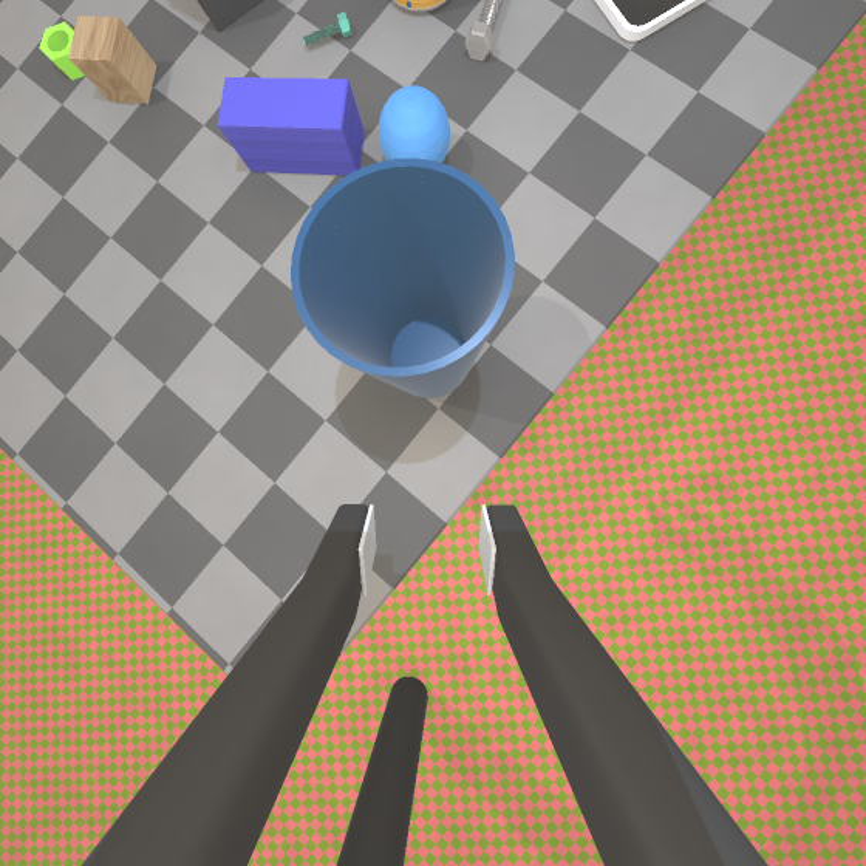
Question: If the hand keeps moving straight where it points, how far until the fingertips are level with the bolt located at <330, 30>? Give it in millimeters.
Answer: around 248 millimeters

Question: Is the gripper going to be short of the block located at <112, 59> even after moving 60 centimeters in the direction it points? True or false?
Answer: false

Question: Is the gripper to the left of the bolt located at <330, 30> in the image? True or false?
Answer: false

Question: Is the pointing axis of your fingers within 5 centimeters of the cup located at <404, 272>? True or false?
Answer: false

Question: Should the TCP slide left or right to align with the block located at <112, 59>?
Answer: left

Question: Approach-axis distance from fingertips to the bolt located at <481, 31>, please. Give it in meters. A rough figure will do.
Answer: around 0.22 meters

